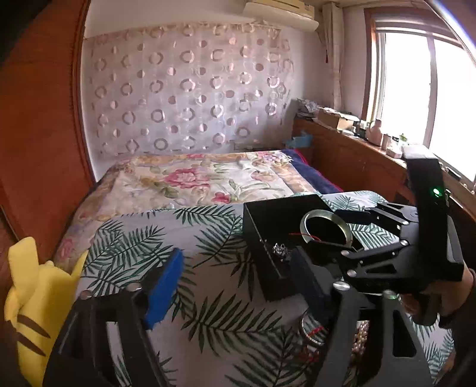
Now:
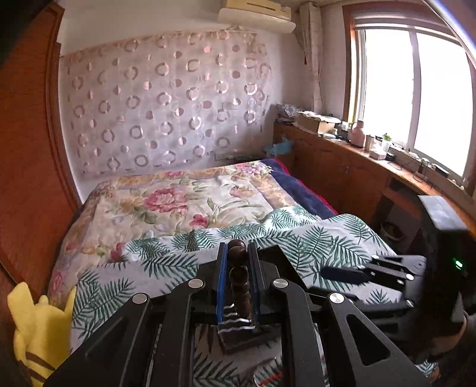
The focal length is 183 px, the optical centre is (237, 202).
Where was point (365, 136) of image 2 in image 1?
[382, 135]
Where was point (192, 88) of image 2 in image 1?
[216, 77]
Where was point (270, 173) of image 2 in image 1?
[290, 162]
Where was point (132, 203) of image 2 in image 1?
[152, 179]
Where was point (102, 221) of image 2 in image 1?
[120, 194]
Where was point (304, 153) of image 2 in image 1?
[322, 148]
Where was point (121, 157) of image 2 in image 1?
[141, 140]
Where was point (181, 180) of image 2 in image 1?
[203, 162]
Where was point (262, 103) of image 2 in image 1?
[283, 97]
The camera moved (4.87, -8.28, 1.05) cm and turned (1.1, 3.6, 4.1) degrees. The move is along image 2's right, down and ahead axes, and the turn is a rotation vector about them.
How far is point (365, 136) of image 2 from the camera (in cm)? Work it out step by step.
Same point in image 1: (382, 135)
Lens distortion: too large to triangulate
Depth ≈ 122.9 cm
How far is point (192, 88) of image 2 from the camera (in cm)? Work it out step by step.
Same point in image 1: (216, 77)
Lens distortion: too large to triangulate
Depth ≈ 156.3 cm
